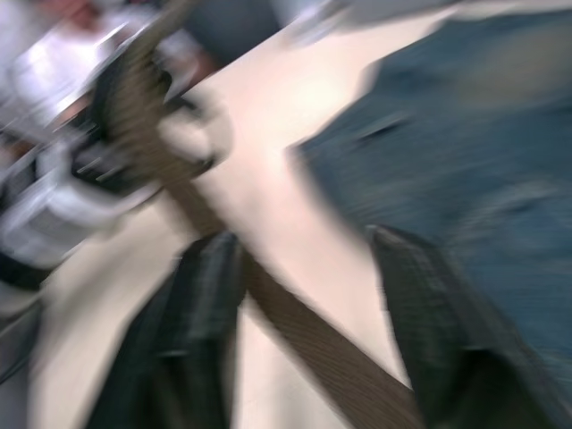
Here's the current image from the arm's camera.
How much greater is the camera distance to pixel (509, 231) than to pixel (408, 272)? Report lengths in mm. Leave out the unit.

132

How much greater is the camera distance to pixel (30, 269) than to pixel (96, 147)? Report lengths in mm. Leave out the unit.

64

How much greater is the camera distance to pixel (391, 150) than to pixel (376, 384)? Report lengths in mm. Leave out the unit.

219

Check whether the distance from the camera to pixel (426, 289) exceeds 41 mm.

Yes

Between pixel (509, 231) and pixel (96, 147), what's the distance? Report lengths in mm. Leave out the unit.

245

